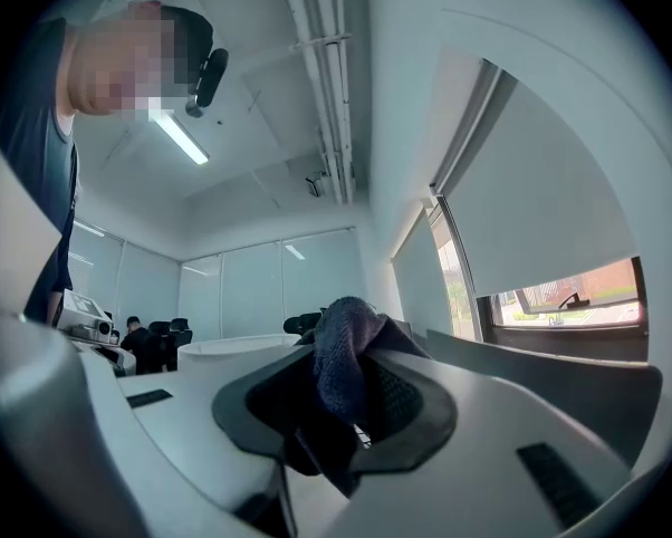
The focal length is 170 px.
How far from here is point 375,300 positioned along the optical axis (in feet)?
7.847

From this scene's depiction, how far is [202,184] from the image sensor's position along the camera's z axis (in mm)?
2895

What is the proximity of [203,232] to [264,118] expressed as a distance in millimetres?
2510

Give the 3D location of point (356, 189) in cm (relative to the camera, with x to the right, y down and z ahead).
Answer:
(36.5, -143.5, 283.6)

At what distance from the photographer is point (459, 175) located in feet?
2.060

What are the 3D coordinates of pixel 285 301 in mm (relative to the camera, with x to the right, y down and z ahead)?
(-785, 510, 2531)

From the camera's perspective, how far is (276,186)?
3.007m

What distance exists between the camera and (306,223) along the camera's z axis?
9.147 ft

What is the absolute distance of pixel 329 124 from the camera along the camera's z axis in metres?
1.419

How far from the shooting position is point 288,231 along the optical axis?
9.149 feet

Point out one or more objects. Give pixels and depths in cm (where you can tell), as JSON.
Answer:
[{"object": "shade", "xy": [544, 197]}, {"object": "cloth", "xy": [343, 357], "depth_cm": 7.7}]

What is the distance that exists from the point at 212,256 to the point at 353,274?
273.1 cm

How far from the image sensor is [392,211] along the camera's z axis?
4.347 feet

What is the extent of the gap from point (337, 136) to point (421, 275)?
1.706 m

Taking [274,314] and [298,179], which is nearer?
[274,314]

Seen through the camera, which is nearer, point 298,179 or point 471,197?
point 471,197

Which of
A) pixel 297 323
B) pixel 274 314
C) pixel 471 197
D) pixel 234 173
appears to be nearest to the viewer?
pixel 471 197

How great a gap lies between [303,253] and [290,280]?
1.546 feet
